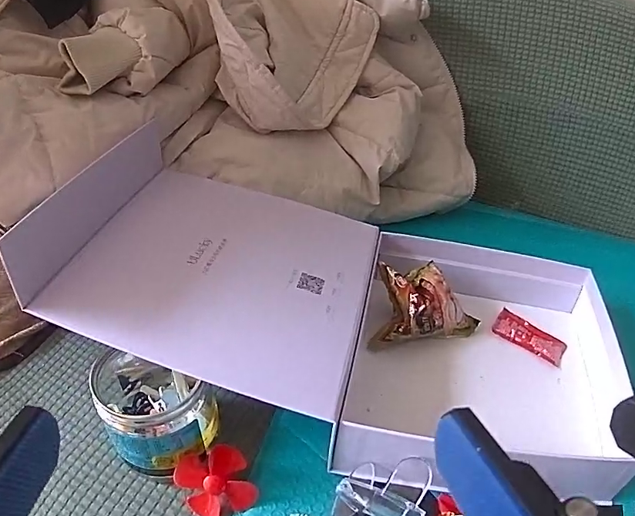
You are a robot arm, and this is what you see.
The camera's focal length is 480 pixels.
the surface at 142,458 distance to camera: 10.7 inches
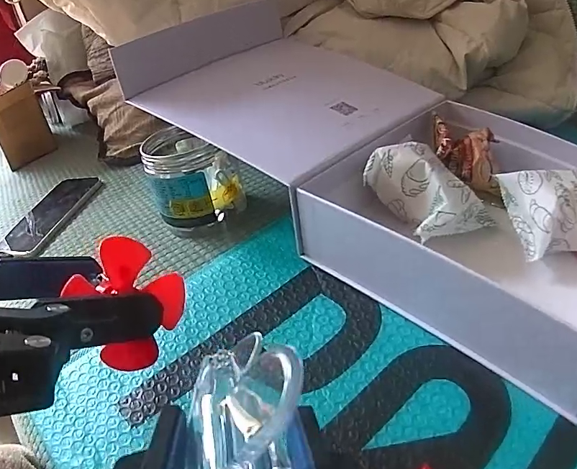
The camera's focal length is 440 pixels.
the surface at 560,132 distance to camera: 18.6 inches
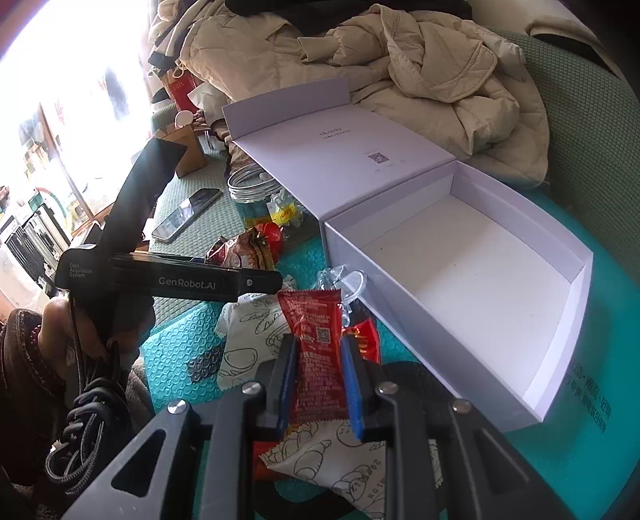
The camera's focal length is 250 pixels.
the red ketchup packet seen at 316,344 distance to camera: 4.7 inches
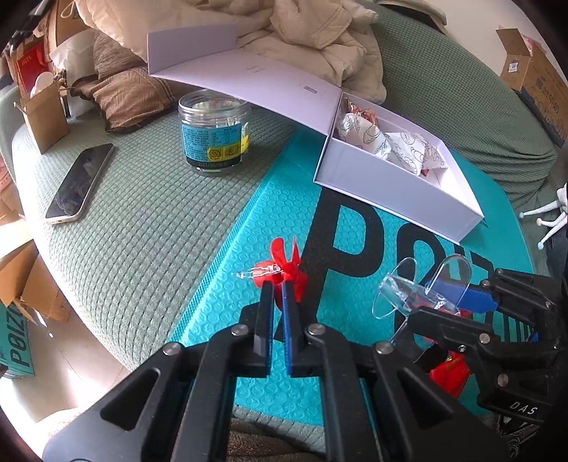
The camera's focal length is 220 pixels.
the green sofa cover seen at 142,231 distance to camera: 6.9 inches
